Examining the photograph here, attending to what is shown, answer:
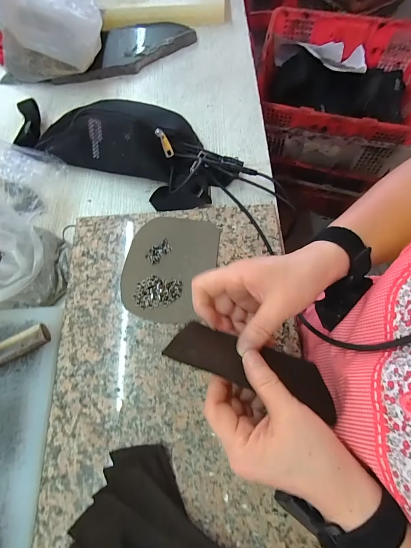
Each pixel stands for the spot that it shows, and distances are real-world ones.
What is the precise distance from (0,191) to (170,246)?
0.296 m

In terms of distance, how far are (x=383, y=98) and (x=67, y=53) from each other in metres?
0.849

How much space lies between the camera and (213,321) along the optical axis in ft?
0.901

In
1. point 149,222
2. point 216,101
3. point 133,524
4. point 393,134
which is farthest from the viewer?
point 393,134

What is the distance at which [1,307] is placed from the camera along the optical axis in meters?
0.386

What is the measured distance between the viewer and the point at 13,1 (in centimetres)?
48.5

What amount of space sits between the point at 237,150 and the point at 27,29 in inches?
16.31

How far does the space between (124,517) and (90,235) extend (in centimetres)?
33.4

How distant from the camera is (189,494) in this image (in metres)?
0.305

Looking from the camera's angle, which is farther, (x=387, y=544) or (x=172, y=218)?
(x=172, y=218)

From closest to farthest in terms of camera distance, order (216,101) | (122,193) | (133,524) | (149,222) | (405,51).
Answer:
(133,524)
(149,222)
(122,193)
(216,101)
(405,51)

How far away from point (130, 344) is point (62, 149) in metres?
0.348

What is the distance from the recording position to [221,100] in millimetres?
575

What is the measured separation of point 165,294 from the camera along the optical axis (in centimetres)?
38.4

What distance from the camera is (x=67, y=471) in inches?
12.49

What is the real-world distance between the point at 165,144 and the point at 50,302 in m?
0.285

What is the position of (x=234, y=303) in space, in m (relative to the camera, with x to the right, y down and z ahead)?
(0.028, 0.028, 0.292)

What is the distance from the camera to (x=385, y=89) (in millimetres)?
877

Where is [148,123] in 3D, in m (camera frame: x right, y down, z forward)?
(-0.085, -0.222, 0.445)

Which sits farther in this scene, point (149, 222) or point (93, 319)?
point (149, 222)

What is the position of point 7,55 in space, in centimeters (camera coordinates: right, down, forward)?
(-38.7, -42.8, 58.7)

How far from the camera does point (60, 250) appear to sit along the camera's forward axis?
1.419 ft

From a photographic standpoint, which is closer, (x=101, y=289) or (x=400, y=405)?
(x=400, y=405)
